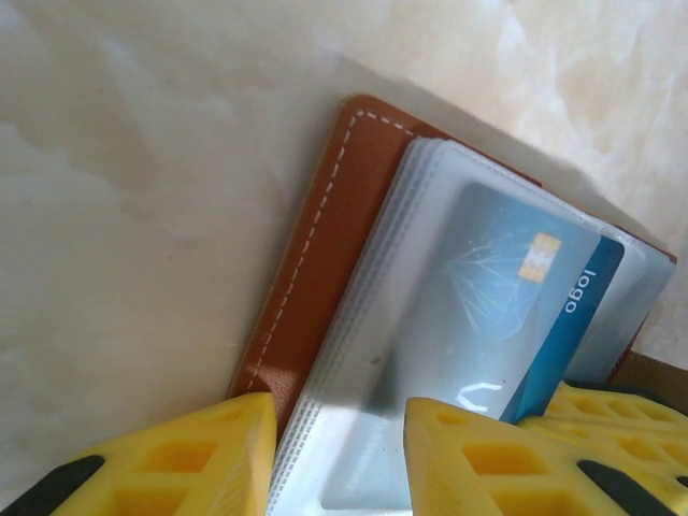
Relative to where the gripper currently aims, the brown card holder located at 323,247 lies 4 millimetres left and 38 millimetres up.
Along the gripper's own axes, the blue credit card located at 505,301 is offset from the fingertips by 38 millimetres right, 21 millimetres up and 14 millimetres forward.
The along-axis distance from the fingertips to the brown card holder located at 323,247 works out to 6 millimetres.
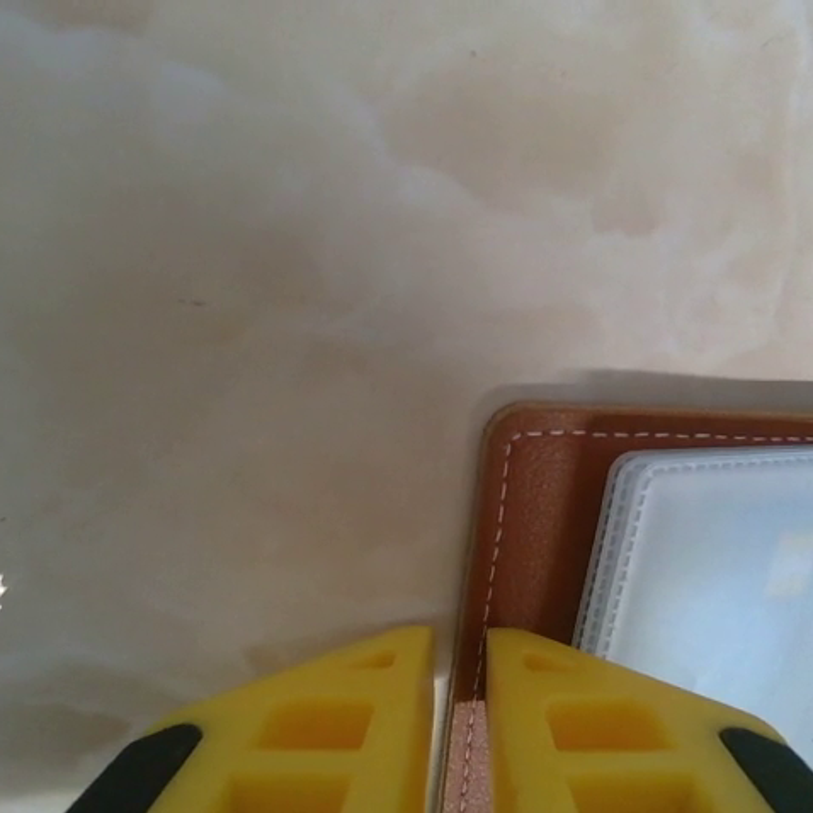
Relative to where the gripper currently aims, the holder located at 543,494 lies 11 millimetres right and 24 millimetres up.
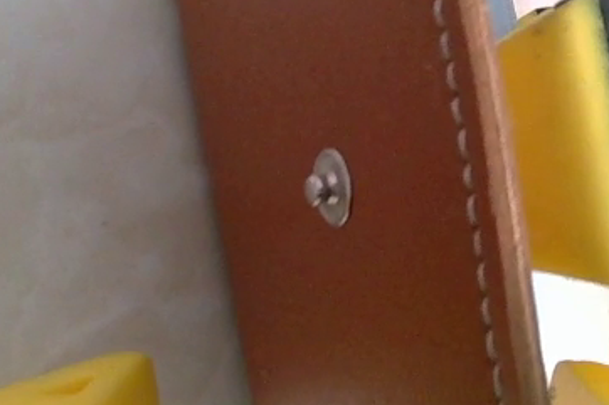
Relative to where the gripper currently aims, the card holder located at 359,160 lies 1 millimetre right and 35 millimetres up.
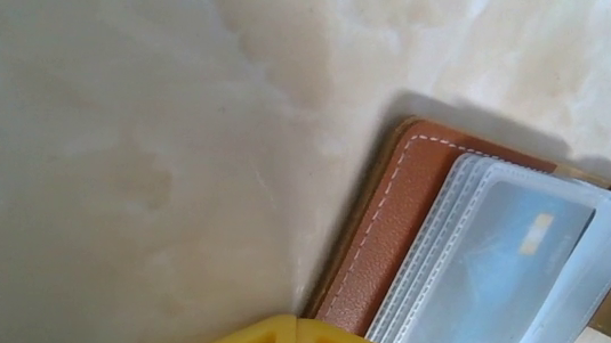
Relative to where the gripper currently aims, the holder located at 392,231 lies 19 millimetres right and 23 millimetres up.
